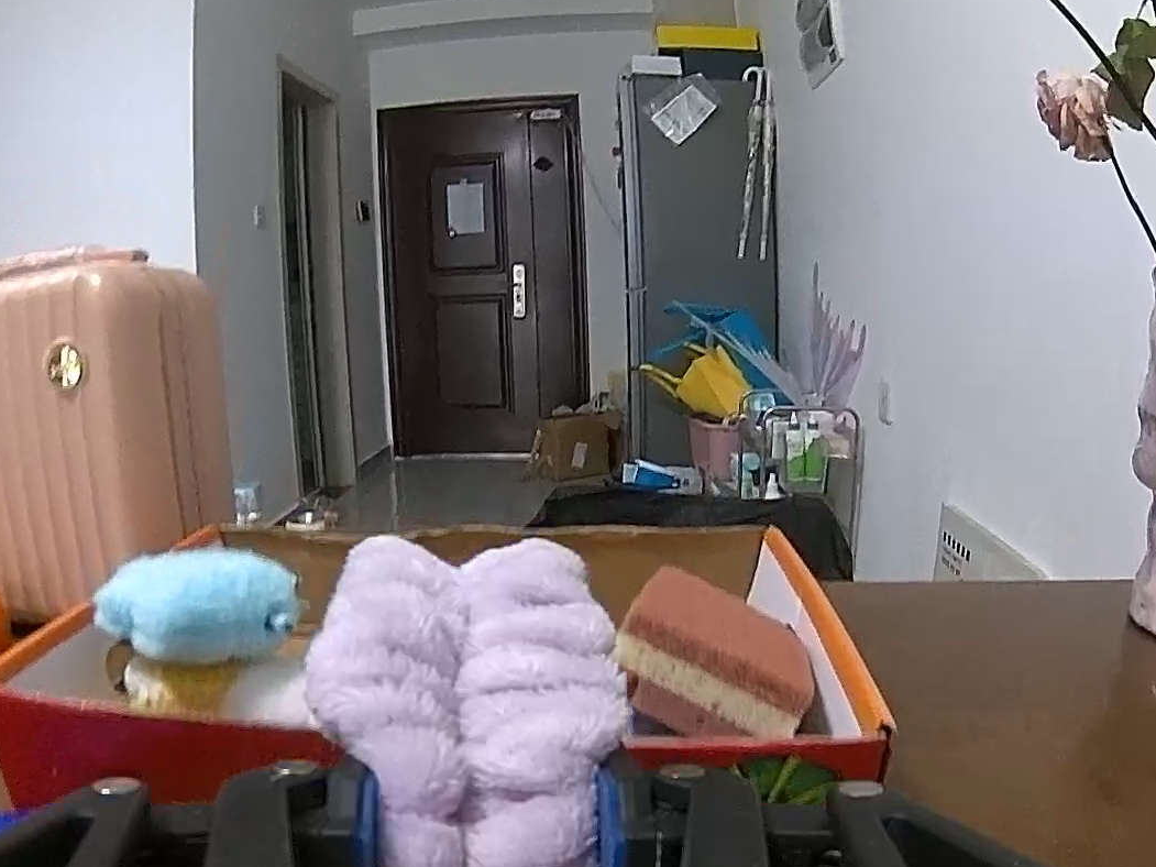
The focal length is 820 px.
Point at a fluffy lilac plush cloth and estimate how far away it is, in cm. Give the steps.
Position in the image: (471, 682)
Opposite edges: (343, 745), (610, 751)
Size in the image = √((610 − 343)² + (751 − 745)²) = 267 px
Real size ≈ 3.8 cm
Depth = focal length × real size ÷ size in the image = 820 × 3.8 ÷ 267 = 11.7 cm
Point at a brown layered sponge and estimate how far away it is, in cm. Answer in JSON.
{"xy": [708, 668], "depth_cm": 26.2}
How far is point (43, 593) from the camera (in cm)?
47.9
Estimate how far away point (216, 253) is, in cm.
268.4
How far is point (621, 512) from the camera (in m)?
1.23
